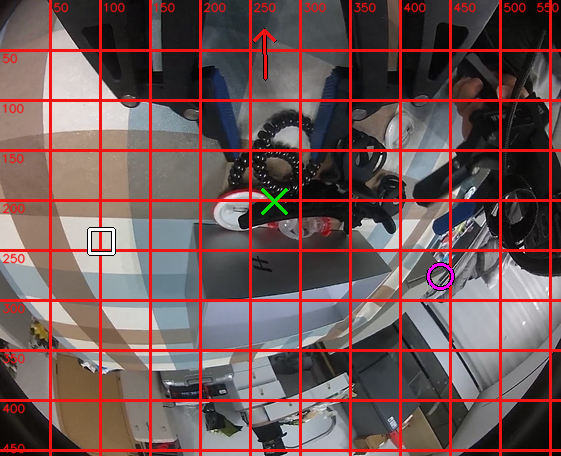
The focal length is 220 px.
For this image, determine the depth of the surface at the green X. ~136 mm
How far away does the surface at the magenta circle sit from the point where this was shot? ~597 mm
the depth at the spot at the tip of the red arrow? ~87 mm
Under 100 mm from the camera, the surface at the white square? no
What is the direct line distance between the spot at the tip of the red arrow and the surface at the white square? ~180 mm
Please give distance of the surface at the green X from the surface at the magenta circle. ~802 mm
